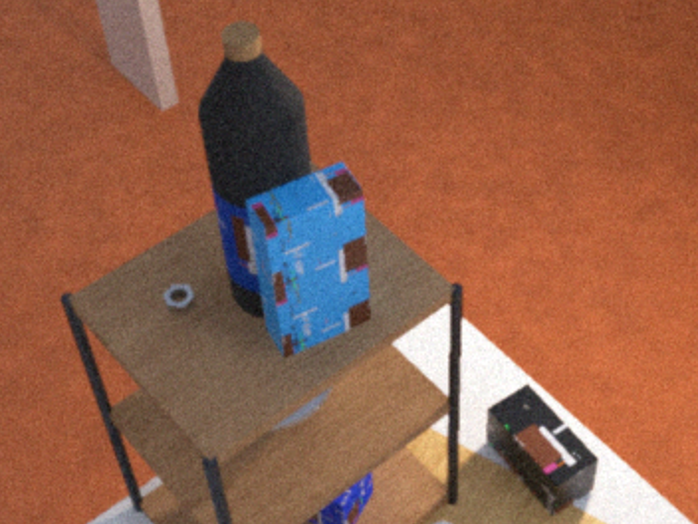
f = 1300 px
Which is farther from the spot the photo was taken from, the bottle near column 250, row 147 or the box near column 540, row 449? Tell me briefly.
The box is further.
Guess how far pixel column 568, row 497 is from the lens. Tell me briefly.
1.51 m or so.
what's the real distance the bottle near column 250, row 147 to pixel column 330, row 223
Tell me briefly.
About 0.10 m apart.
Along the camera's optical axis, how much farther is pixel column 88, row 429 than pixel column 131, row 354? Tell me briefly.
Estimated 1.22 m.
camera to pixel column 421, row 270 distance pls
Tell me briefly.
Looks like 1.25 m.
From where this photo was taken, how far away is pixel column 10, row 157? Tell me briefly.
That's 2.89 m.
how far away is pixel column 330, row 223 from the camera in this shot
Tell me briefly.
Close to 1.09 m.
